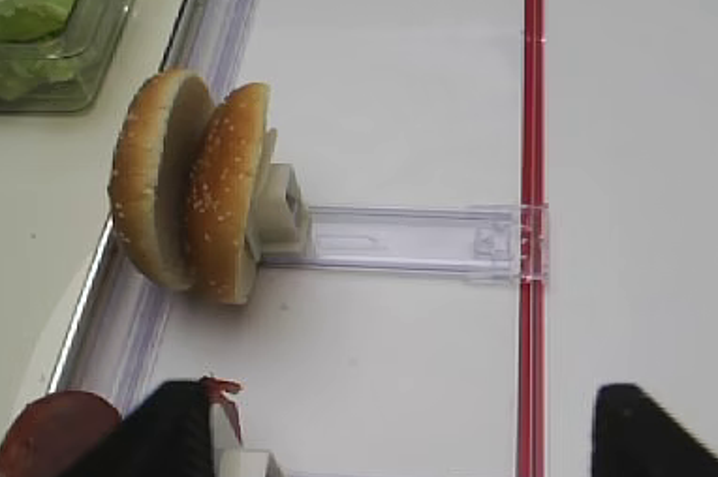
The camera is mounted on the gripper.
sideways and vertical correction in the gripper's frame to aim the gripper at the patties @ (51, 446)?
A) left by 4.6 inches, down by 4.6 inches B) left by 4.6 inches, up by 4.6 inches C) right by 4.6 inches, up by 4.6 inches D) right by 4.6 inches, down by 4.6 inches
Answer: A
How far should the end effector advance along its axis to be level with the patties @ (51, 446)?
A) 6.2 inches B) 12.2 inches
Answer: A
